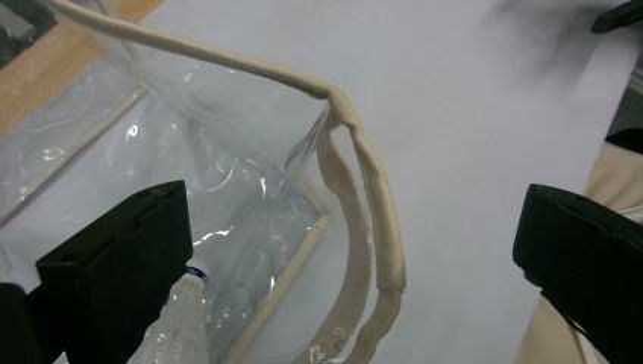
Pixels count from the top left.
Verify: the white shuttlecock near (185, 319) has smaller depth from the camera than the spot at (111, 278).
Nope
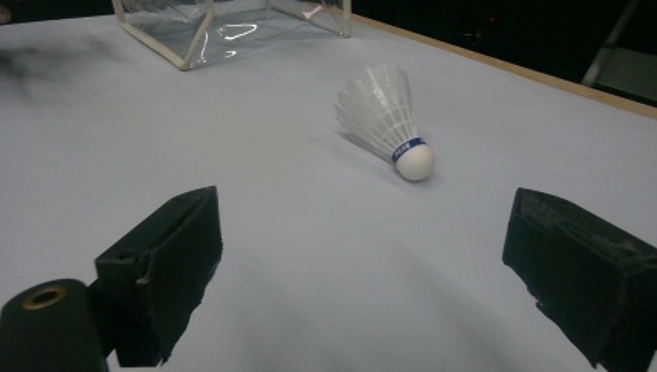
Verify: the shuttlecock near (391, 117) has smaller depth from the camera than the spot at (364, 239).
Nope
